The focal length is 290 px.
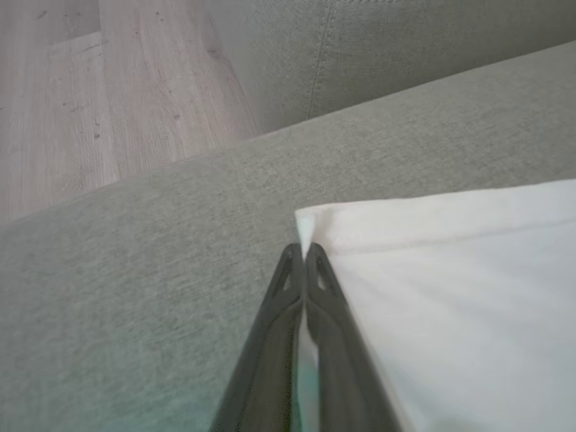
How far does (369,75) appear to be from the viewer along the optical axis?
9.90 inches

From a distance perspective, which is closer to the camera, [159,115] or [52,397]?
[52,397]

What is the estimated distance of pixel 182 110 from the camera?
1.987ft

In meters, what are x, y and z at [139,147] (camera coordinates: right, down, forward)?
(-0.282, -0.130, 0.572)

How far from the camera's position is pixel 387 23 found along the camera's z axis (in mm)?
230

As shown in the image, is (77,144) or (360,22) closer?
(360,22)

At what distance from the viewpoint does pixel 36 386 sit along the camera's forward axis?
8.5 centimetres

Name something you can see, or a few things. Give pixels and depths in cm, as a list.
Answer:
- pale wooden floor [38, 90]: 64.4 cm

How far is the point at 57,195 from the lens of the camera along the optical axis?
1.760ft

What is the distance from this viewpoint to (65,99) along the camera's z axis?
0.628 metres

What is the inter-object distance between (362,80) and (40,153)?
24.74 inches

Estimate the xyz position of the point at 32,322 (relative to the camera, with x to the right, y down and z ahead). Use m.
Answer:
(-0.085, 0.035, 0.096)

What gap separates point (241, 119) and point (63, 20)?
0.571m

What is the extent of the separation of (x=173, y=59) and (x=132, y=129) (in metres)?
0.198

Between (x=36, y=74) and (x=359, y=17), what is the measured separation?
2.527ft

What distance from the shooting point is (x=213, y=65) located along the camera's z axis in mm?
656

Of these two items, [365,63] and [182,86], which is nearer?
[365,63]

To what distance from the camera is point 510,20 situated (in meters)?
0.251
